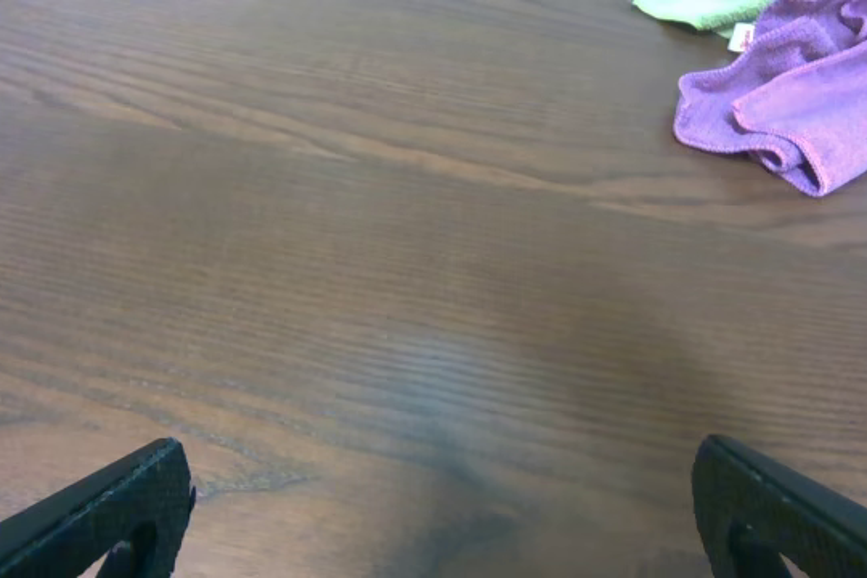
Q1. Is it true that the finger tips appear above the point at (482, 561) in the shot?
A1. Yes.

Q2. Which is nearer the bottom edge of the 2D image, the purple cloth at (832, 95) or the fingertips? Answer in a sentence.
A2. The fingertips are closer to the bottom edge than the purple cloth at (832, 95).

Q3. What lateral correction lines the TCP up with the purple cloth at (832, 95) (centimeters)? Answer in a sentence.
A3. Lining my fingers up with the purple cloth at (832, 95) takes a sideways move of 27.2 centimeters to the right.

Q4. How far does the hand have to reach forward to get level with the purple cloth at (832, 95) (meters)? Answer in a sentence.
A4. The forward distance from the fingertips along the gripper's axis to the purple cloth at (832, 95) is 0.307 meters.

